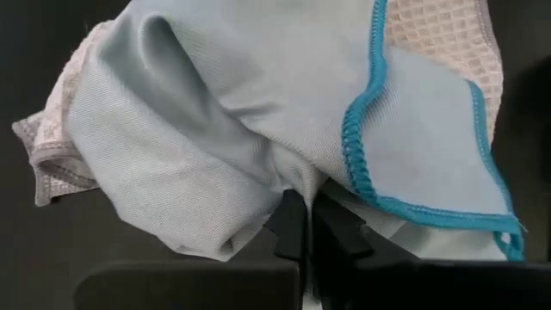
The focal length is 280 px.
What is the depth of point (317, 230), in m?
0.086
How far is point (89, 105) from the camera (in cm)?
10.5
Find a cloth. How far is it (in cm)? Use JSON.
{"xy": [217, 121], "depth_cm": 11.1}
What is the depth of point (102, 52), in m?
0.102
